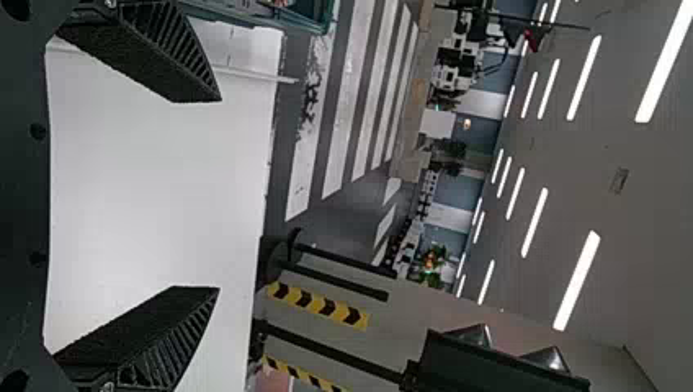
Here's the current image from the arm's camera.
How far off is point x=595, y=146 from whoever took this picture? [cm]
433.4 centimetres.
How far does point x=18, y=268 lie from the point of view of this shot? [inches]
4.6 inches.
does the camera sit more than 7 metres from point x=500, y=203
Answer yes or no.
Yes.
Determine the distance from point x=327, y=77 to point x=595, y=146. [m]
3.597 metres.
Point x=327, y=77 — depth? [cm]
276.3 centimetres.
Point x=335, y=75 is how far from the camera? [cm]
292.7 centimetres.
